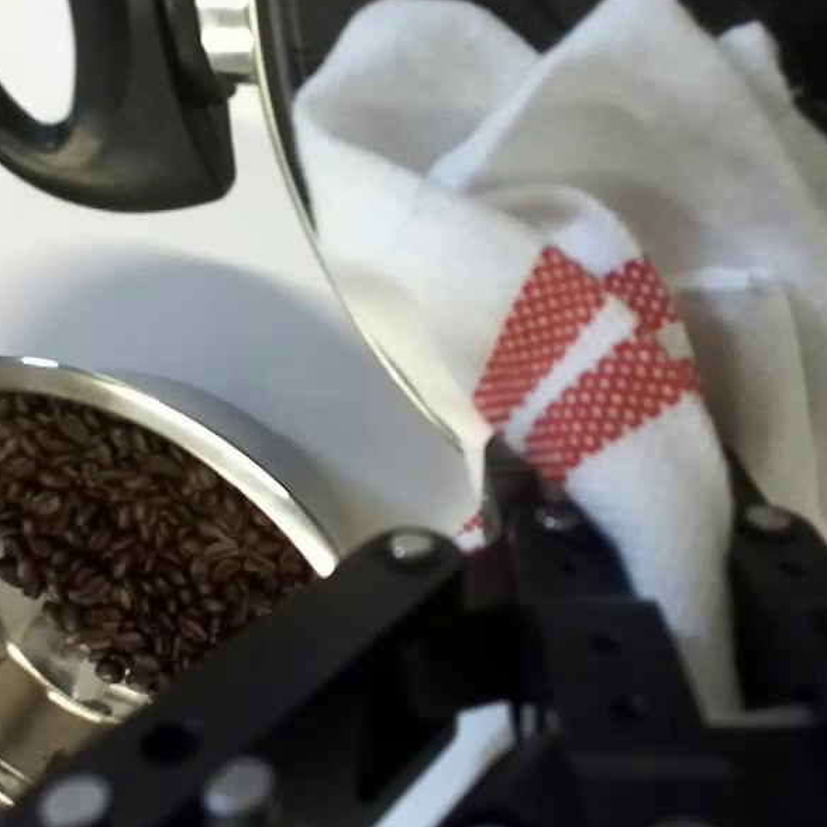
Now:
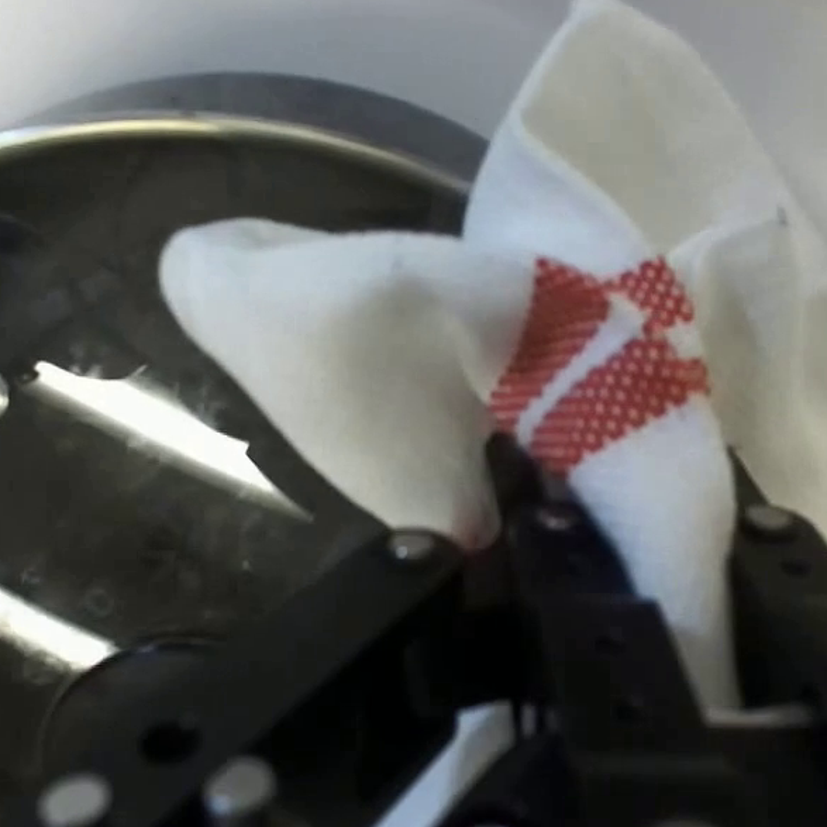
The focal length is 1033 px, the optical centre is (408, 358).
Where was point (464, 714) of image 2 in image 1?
moved
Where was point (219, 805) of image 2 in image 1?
on the gripper
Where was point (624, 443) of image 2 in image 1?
moved
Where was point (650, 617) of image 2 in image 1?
on the gripper
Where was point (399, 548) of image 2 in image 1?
on the gripper
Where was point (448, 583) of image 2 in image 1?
on the gripper
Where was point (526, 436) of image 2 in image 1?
moved
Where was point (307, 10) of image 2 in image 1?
out of view
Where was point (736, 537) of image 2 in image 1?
on the gripper
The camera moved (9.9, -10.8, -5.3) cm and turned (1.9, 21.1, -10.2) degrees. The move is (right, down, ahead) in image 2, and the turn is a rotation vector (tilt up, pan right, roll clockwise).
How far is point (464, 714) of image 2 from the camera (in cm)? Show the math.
Match in image 1: it moved, so can't triangulate
Estimated depth ≈ 12.4 cm
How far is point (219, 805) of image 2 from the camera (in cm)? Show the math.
Match in image 1: it moves with the camera, so can't triangulate
Estimated depth ≈ 8.4 cm
